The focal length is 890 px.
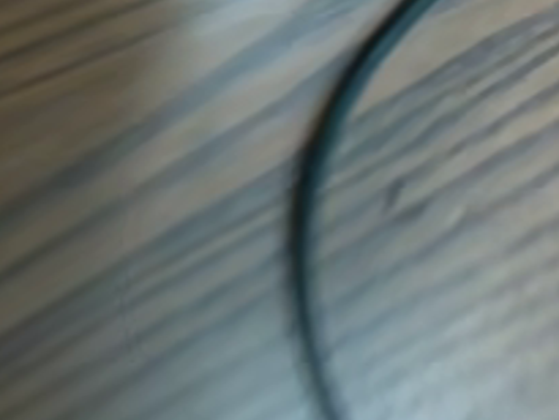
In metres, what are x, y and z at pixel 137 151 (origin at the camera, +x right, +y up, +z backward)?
(-0.026, 0.011, -0.166)

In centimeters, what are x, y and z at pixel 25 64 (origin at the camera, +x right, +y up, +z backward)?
(-4.5, 2.6, -15.7)

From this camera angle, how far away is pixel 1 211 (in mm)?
165

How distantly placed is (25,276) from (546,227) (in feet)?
0.346

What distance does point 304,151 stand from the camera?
6.73 inches

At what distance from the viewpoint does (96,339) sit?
177 mm

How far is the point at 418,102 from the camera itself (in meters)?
0.171

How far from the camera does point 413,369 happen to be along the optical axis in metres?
0.191

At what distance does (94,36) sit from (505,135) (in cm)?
8.2

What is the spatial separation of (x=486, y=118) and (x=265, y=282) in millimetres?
55

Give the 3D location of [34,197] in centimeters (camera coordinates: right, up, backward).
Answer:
(-4.6, 0.2, -16.6)

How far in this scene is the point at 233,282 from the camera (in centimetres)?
17.8

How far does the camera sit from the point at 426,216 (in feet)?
0.589

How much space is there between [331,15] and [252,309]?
0.061 m

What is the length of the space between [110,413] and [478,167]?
0.293 feet

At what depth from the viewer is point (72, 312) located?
0.174m

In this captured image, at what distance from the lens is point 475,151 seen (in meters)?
0.177
